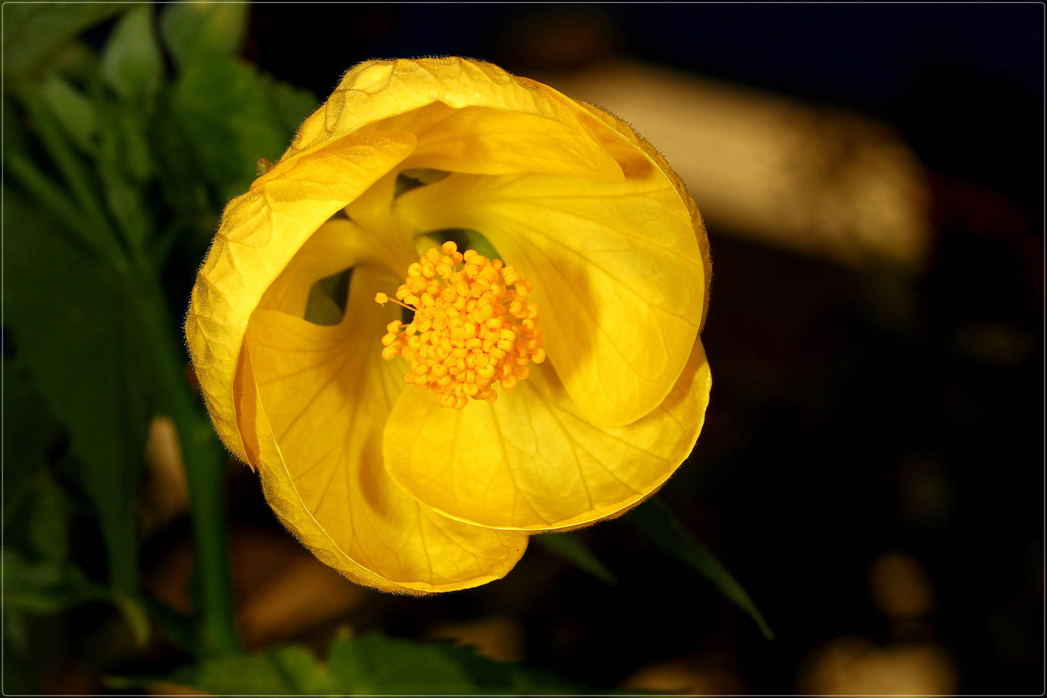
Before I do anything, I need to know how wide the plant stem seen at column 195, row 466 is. 0.004 meters
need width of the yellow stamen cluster 0.015 meters
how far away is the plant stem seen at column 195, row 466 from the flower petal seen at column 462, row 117 0.055 meters
